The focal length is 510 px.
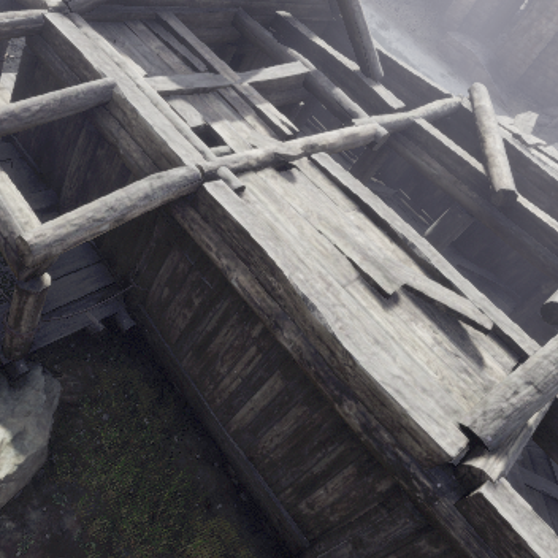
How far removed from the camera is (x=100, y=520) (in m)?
6.88

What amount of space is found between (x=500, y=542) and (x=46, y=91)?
369 inches

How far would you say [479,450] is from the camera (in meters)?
5.97

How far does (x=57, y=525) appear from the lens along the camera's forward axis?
665 cm

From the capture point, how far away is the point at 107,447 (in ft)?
22.9

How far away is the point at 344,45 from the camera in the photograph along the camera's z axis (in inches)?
566

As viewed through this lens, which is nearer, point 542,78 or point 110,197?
point 110,197

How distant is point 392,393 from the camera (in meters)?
5.92

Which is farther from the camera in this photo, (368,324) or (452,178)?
(452,178)

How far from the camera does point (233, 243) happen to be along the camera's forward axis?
22.0 ft

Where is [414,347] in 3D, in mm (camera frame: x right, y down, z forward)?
(1618, 826, 6697)

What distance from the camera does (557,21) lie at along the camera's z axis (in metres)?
28.8

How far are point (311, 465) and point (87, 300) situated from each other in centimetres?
446

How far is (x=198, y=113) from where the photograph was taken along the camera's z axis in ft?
26.8

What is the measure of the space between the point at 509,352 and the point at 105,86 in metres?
6.99

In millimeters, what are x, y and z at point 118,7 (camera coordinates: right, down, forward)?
(-3136, -5283, 9139)

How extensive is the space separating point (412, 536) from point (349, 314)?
259cm

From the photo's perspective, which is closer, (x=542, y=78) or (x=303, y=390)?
(x=303, y=390)

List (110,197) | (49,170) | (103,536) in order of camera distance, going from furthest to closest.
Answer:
(49,170) > (103,536) > (110,197)

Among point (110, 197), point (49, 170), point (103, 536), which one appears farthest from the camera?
point (49, 170)

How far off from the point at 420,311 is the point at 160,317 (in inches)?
156

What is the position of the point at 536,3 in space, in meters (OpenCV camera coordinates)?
(14.01, -15.39, 29.48)

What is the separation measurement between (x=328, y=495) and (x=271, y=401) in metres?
1.35
